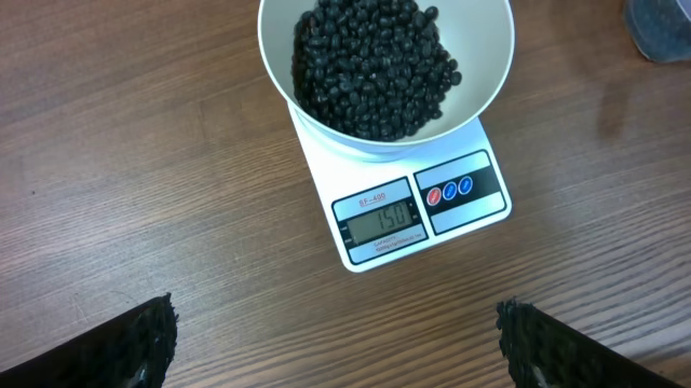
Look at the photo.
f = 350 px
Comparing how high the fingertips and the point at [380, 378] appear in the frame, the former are higher.
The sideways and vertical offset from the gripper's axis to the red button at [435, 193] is 2.9 inches to the right and 2.2 inches down.
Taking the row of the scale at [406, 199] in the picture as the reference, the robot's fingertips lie below it.
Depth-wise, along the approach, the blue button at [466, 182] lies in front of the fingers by 7.8 inches.
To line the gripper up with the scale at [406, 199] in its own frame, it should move 2.0 inches to the right and 2.3 inches down.
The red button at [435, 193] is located 8.4 inches from the end effector's fingertips.
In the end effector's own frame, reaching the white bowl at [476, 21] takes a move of 3.8 inches to the right, 2.9 inches up and 8.7 inches forward.
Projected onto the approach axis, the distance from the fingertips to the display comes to 7.1 inches.
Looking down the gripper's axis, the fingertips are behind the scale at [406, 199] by 7.4 inches.
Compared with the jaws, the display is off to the right.
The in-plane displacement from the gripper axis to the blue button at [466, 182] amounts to 4.0 inches to the right and 1.9 inches down.
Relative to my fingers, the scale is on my right.
